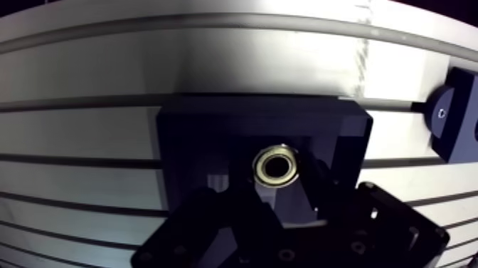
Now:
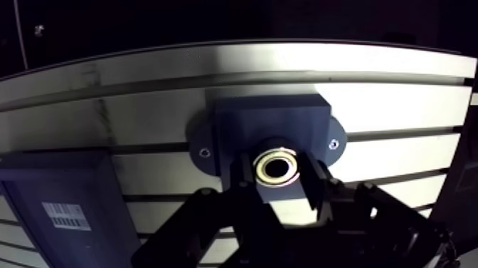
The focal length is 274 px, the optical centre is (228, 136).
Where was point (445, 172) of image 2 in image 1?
out of view
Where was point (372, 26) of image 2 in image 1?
out of view
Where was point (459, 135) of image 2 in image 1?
out of view
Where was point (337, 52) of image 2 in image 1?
out of view
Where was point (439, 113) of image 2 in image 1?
out of view
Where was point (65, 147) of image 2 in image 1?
[291, 93]
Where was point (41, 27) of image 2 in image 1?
out of view
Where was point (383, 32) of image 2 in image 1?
out of view
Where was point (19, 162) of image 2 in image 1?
[214, 106]
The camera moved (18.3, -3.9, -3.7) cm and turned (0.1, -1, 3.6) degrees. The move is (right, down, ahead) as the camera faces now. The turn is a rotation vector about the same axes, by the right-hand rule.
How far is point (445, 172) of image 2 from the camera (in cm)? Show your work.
Same point in image 1: out of view, so can't triangulate
Depth by eye ≈ 22.9 cm
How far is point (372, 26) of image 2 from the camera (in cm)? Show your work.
Same point in image 1: out of view, so can't triangulate
Depth by eye ≈ 16.6 cm
